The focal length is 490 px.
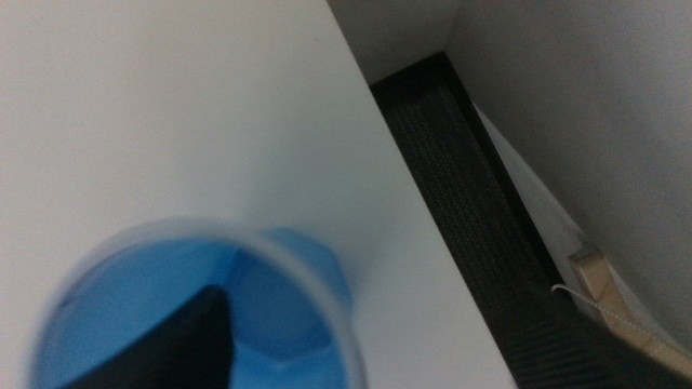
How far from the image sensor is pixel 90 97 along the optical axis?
0.184m

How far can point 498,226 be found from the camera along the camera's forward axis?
0.771 meters

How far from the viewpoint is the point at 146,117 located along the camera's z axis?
18.2 centimetres

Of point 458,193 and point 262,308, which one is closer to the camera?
point 262,308

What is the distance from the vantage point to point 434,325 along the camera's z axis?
6.63 inches

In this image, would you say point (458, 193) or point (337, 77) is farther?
point (458, 193)

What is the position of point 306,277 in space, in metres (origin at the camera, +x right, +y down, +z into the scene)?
(-0.011, 0.028, 0.171)

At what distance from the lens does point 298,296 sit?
17.6 cm

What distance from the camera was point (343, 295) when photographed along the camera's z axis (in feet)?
0.567

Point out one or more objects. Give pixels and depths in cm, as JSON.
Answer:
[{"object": "cup", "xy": [162, 283], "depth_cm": 18.4}]

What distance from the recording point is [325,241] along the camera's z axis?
0.566 feet

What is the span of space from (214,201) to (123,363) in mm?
100

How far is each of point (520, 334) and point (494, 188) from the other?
0.689 m

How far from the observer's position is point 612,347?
0.087m

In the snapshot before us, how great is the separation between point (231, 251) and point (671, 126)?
291 millimetres

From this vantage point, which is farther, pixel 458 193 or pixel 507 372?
pixel 458 193

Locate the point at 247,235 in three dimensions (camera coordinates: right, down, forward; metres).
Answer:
(-0.033, 0.014, 0.176)

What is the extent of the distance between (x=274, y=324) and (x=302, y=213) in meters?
0.042
